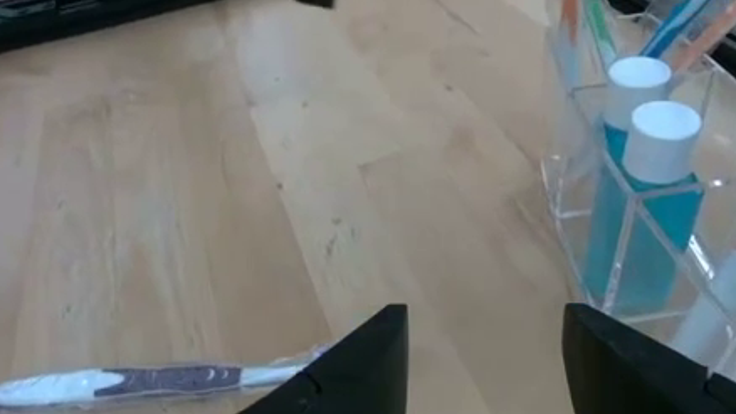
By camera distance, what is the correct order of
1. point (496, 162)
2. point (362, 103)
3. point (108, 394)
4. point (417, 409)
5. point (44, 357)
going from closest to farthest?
point (417, 409)
point (108, 394)
point (44, 357)
point (496, 162)
point (362, 103)

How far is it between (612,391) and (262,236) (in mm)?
240

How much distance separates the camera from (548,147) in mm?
314

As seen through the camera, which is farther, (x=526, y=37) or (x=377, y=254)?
(x=526, y=37)

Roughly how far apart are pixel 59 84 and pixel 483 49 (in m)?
0.334

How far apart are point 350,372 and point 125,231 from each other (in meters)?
0.279

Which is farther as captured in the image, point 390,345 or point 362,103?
point 362,103

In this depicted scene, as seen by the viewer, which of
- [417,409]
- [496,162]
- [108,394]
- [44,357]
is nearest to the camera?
[417,409]

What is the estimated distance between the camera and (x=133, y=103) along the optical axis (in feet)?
1.394

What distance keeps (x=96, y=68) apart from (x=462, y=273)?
0.372 metres

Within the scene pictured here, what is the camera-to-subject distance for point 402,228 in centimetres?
28.7

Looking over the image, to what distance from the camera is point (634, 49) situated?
37.5 cm

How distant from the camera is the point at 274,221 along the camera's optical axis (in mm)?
306

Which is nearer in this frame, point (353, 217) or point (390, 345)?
point (390, 345)

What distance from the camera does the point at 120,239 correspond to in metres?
0.315

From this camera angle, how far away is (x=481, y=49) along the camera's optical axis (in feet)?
1.340

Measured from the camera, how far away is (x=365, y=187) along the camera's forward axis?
0.314 meters

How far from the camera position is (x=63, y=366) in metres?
0.258

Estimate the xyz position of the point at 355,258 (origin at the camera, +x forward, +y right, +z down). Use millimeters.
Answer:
(276, -5, 26)

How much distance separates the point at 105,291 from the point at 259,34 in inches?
10.71

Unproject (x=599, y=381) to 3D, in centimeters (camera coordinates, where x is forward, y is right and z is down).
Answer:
(8.2, 3.7, 2.8)

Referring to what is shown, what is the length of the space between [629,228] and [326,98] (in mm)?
253

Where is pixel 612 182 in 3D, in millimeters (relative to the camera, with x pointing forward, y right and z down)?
(193, 91, -9)
